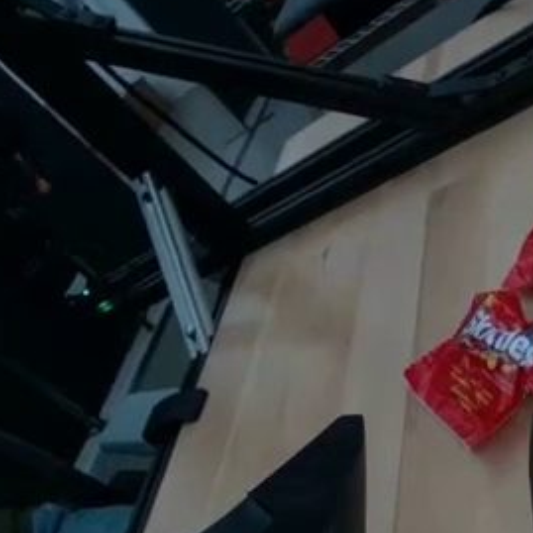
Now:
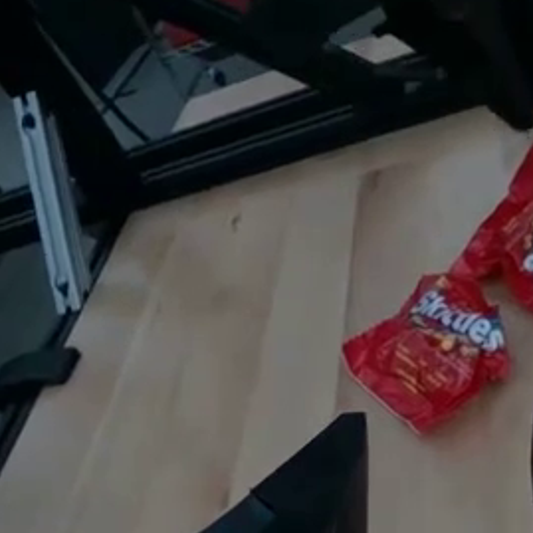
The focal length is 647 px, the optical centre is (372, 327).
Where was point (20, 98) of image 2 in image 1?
[138, 179]
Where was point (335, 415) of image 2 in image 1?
[404, 436]
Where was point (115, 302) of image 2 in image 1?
[233, 343]
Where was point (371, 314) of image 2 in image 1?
[435, 335]
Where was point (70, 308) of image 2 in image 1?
[199, 351]
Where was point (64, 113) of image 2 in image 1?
[175, 183]
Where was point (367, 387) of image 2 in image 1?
[430, 408]
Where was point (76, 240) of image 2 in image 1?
[197, 292]
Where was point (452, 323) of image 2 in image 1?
[495, 343]
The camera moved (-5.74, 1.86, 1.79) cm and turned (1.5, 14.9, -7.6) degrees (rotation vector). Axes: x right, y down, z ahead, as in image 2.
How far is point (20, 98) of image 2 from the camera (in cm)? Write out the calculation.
Same point in image 1: (138, 179)
Lens distortion: small
Corrected for the turn = (138, 179) rotated by (-1.5, -14.9, 7.6) degrees = (-49, 132)
Disparity in x = -49 - 20 = -69 px
Pixels from centre = -49 - 372 = -421 px
Depth = (focal length * move right - pixels from centre * move ahead) / disparity = (647 * (-5.74) - (-421) * 1.79) / (-69) = (-3713.78 - (-753.59)) / (-69) = -2960.19 / (-69) = 42.9 cm
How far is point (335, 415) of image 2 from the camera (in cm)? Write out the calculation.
Same point in image 1: (404, 436)
Lens distortion: small
Corrected for the turn = (404, 436) rotated by (-1.5, -14.9, 7.6) degrees = (217, 448)
Disparity in x = 217 - 335 = -118 px
Pixels from centre = 217 - 372 = -155 px
Depth = (focal length * move right - pixels from centre * move ahead) / disparity = (647 * (-5.74) - (-155) * 1.79) / (-118) = (-3713.78 - (-277.45)) / (-118) = -3436.33 / (-118) = 29.1 cm
